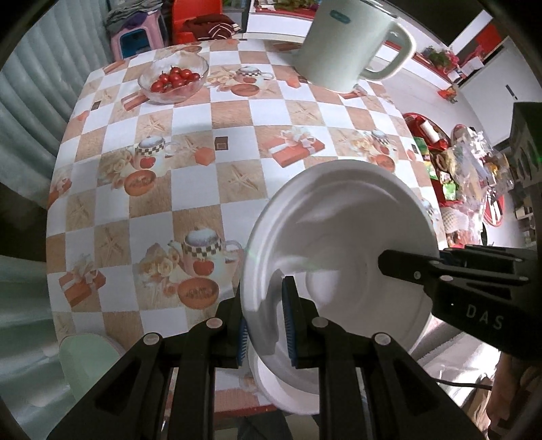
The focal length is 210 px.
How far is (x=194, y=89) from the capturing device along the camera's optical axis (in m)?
0.252

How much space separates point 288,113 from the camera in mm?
297

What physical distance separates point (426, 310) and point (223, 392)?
0.792ft

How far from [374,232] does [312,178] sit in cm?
6.3

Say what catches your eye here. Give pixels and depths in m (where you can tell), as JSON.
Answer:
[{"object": "table", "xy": [237, 112], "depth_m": 0.280}, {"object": "white foam plate", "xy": [342, 237], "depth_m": 0.127}, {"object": "large pale green jug", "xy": [342, 44]}, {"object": "pale green bowl", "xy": [88, 362]}]

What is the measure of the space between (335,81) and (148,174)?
1.203 feet

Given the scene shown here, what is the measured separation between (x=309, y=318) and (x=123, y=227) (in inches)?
9.71

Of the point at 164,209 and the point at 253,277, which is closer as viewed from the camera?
the point at 253,277

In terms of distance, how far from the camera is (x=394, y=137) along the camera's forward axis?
337mm

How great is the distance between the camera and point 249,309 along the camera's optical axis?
8.1cm

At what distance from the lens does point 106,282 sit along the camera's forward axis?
0.660 feet

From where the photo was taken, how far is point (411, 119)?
0.644 m

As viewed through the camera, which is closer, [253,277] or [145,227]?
[253,277]

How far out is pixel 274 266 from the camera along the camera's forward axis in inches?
4.53

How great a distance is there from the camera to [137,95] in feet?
0.844

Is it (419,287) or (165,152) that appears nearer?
(419,287)

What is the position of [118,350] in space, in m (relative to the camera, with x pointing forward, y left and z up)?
(0.162, 0.167, -0.136)

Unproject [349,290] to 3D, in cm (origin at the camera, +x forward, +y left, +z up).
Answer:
(12.6, -5.4, -3.9)
